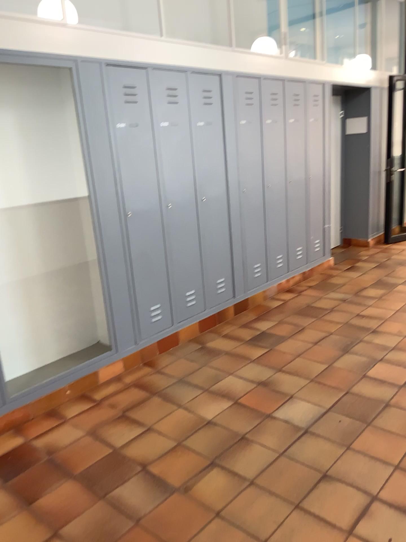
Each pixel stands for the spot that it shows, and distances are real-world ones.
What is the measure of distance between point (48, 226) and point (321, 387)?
86.6 inches

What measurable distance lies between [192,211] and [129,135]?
87 cm

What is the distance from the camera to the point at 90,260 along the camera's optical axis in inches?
138

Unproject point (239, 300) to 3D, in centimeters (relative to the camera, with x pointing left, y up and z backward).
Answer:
(-37, -35, -446)

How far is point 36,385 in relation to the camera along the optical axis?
2.93 meters

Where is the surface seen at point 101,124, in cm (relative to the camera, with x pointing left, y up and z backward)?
(67, 94, -301)

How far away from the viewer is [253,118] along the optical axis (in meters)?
4.30

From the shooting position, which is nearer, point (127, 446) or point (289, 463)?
point (289, 463)

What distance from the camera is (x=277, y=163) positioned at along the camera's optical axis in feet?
15.3

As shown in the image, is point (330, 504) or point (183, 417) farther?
point (183, 417)

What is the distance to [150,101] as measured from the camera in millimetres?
3324

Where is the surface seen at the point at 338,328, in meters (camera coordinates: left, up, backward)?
(-1.18, -0.55, -3.90)

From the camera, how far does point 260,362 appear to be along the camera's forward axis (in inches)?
134

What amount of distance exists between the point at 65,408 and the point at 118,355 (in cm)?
54

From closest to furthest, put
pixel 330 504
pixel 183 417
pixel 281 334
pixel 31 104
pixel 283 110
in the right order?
pixel 330 504 → pixel 183 417 → pixel 31 104 → pixel 281 334 → pixel 283 110

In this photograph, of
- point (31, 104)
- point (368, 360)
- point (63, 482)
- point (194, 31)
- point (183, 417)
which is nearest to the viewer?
point (63, 482)

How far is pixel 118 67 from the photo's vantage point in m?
3.07

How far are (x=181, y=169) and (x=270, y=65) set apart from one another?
1602 mm

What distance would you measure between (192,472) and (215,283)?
6.75 feet

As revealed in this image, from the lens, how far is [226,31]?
453 cm

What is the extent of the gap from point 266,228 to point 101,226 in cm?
206

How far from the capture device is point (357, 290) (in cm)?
478
